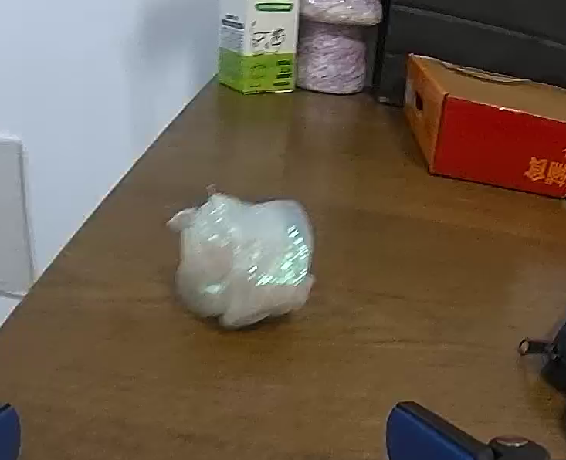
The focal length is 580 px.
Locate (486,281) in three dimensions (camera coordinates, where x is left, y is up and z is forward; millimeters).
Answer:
(-125, -30, 337)

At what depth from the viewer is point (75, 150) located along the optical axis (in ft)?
2.993

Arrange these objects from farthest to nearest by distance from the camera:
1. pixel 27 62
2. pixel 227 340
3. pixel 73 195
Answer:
1. pixel 73 195
2. pixel 27 62
3. pixel 227 340

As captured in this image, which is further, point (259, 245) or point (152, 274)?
point (152, 274)

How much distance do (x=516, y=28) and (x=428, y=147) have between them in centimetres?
29.1

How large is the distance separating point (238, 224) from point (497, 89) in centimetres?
53.5

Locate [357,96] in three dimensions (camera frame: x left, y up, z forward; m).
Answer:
(-0.099, 0.172, 0.729)

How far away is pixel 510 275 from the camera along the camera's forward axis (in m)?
0.347

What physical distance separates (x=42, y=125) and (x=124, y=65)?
184 mm

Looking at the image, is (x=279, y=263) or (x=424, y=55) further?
(x=424, y=55)

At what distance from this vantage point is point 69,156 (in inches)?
36.17

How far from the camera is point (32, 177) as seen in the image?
940 mm

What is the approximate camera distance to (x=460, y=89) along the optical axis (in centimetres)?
66.8

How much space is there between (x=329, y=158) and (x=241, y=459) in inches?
13.33

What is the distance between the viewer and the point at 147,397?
220 mm

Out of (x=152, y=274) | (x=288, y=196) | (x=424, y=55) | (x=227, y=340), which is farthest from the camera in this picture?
(x=424, y=55)

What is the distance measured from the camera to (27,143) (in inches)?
35.99

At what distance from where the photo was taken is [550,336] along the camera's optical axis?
0.958ft

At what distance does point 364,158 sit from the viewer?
50.7 centimetres

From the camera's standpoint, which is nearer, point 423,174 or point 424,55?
point 423,174

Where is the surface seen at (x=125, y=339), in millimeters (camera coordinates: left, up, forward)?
(71, -50, 251)

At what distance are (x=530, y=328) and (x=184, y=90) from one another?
26.78 inches

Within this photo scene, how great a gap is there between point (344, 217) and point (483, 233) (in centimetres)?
10.3
